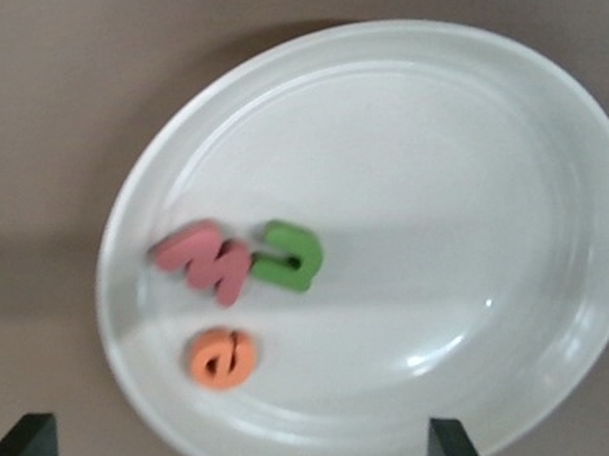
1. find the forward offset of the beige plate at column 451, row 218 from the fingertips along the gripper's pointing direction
8.4 centimeters.
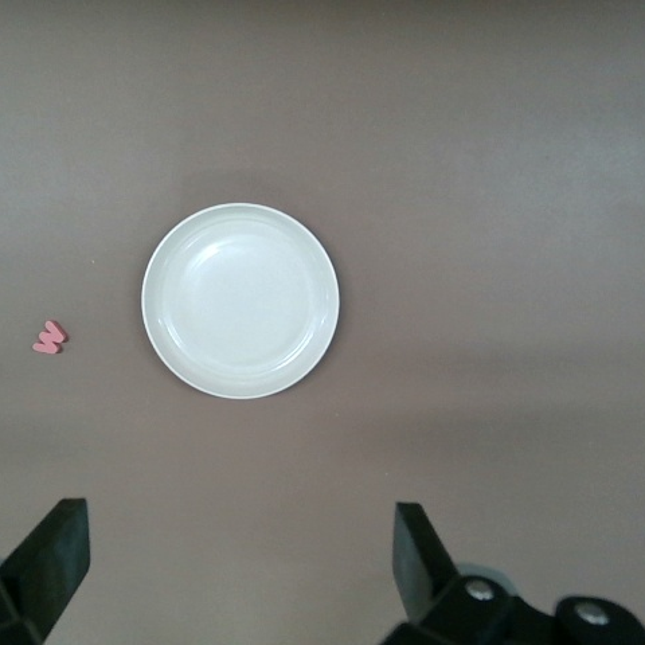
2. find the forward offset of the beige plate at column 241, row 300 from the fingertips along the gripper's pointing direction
38.7 centimeters.
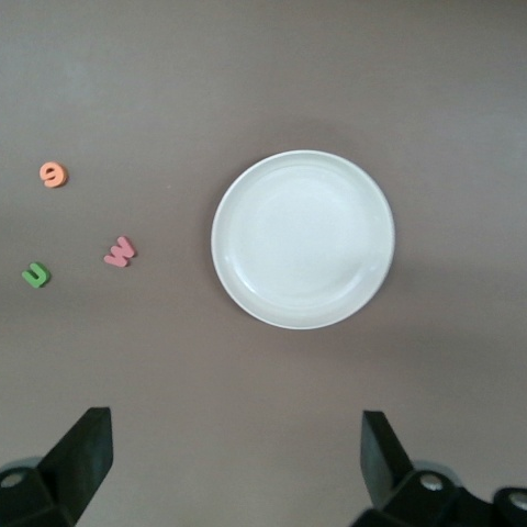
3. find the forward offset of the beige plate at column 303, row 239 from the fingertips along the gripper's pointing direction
32.6 centimeters.
